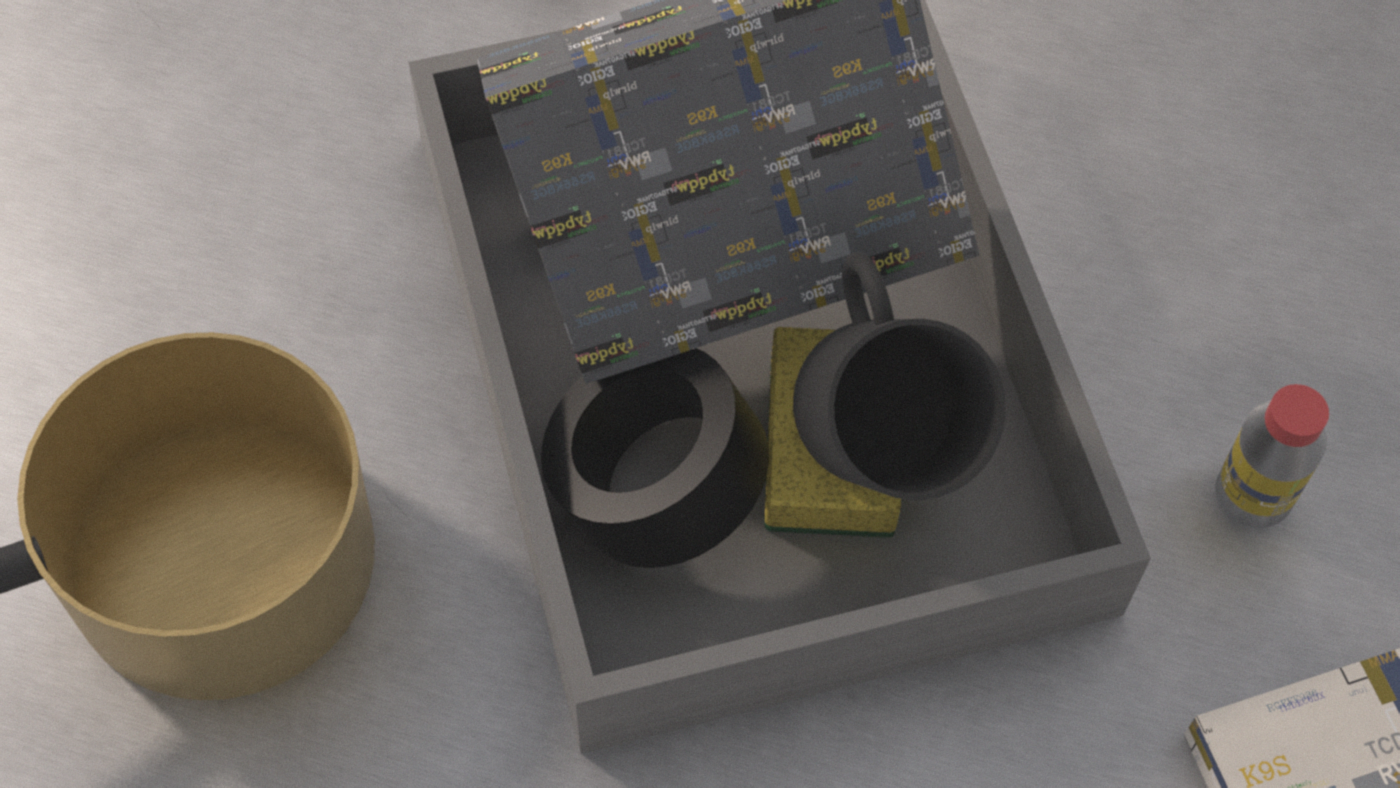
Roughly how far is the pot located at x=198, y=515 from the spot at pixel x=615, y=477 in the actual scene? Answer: ~22.8 centimetres
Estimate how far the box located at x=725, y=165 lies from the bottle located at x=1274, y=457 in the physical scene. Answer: ~32.4 centimetres
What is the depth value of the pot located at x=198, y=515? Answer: ~119.3 centimetres
